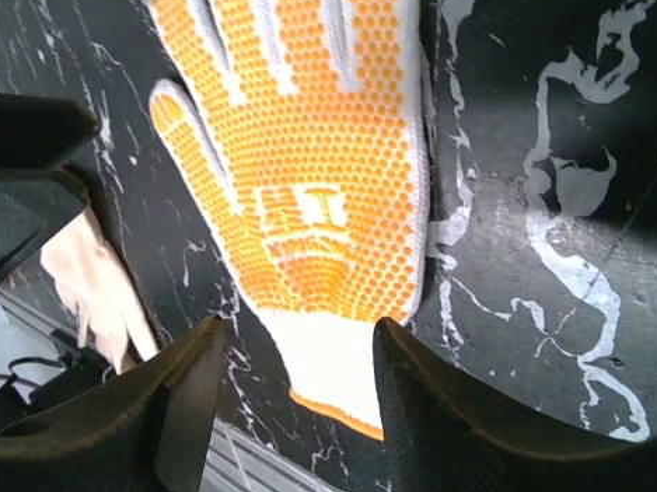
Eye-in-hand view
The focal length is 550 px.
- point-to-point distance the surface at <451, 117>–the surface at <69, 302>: 17.4 inches.
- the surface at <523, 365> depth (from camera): 7.2 inches.
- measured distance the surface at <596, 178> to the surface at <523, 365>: 2.8 inches.
